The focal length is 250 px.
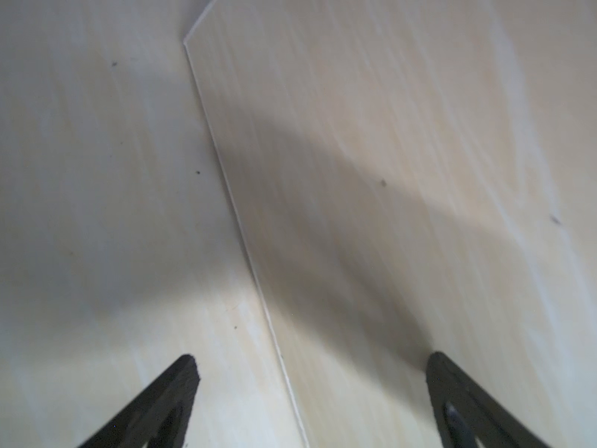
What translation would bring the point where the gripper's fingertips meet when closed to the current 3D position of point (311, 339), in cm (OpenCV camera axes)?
(0.2, 0.6, 3.5)

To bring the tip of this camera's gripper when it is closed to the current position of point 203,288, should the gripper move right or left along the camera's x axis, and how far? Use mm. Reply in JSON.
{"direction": "left", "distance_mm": 57}

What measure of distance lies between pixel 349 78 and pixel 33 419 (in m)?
0.187

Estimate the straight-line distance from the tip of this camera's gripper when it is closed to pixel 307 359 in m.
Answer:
0.043

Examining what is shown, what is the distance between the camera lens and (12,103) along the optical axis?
12.8 cm

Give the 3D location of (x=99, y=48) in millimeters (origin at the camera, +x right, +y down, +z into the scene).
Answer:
(-109, -90, 144)

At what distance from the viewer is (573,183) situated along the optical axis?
0.060 metres

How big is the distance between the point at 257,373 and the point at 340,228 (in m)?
0.097

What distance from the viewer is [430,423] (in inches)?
3.72

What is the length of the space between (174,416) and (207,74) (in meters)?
0.156

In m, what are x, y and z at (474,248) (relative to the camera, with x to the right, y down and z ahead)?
(0.055, 0.007, 0.076)

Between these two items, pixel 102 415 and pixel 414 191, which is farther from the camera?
pixel 102 415

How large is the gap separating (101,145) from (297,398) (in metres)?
0.169

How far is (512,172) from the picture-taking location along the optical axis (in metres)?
0.067

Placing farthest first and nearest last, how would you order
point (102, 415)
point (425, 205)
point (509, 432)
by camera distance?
point (102, 415)
point (425, 205)
point (509, 432)

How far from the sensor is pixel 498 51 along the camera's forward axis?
0.064 meters

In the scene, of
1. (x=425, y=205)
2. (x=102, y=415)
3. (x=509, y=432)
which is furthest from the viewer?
(x=102, y=415)

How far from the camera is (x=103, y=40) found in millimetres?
145

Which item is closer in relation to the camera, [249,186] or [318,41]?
[318,41]

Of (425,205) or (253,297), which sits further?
(253,297)

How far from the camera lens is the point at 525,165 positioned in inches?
2.56

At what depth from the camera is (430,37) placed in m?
0.073

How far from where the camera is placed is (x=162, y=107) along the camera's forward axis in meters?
0.149

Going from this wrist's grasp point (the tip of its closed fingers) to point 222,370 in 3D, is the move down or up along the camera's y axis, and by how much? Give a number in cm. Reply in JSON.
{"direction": "down", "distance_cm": 2.5}

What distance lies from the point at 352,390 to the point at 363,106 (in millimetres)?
117

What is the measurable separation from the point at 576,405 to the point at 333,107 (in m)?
0.114

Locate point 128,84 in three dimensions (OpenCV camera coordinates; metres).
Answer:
(-0.095, -0.073, 0.146)
